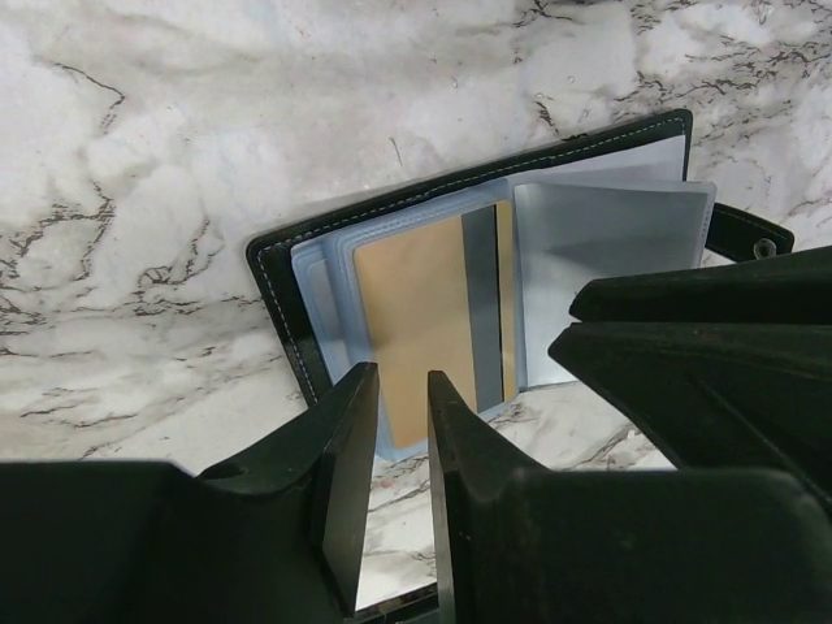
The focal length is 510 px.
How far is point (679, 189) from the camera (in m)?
0.173
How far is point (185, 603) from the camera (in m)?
0.036
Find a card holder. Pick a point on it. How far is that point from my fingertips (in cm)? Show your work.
Where the fingertips would meet: at (397, 382), depth ≈ 14.9 cm
Card holder: at (455, 272), depth ≈ 16.4 cm
Ahead = object depth − fingertip depth = 16.4 − 14.9 = 1.5 cm
Right of the fingertips ≈ 1.8 cm
Down from the fingertips ≈ -3.4 cm
Distance = √(ahead² + right² + down²) = √(1.5² + 1.8² + (-3.4)²) = 4.1 cm
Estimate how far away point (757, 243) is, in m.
0.194
